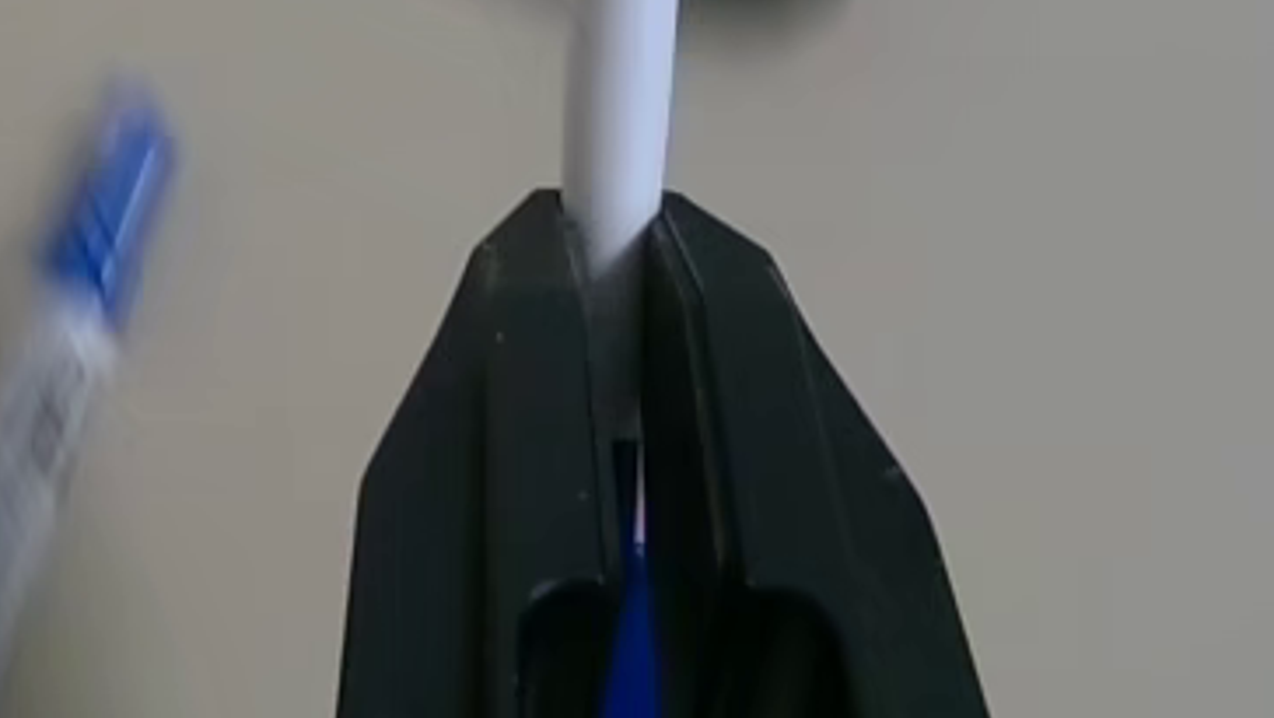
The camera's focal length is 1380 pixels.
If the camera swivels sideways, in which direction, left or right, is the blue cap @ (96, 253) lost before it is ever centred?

Right

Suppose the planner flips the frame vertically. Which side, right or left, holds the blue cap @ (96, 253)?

Left

